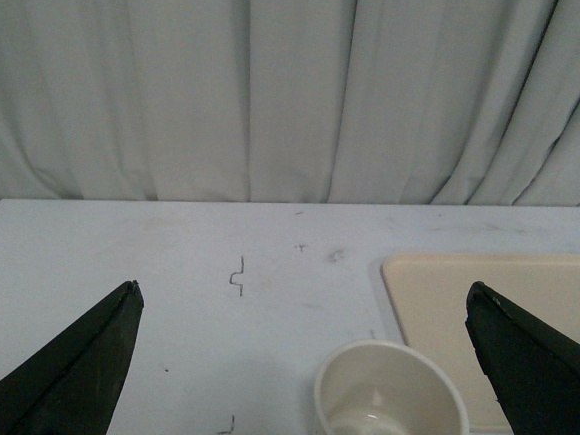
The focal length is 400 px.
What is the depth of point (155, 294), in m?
0.46
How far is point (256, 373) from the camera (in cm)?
36.9
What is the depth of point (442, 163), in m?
0.57
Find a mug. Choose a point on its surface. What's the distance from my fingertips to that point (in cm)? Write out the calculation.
Where the fingertips would meet: at (294, 285), depth: about 10.2 cm
Mug: at (390, 395), depth: about 31.8 cm
Forward = object depth - fingertip depth = 31.8 - 10.2 = 21.6 cm
Right of the fingertips: about 9.6 cm
Down from the fingertips: about 13.5 cm
Straight-line distance = sqrt(forward^2 + right^2 + down^2) = sqrt(21.6^2 + 9.6^2 + 13.5^2) = 27.2 cm
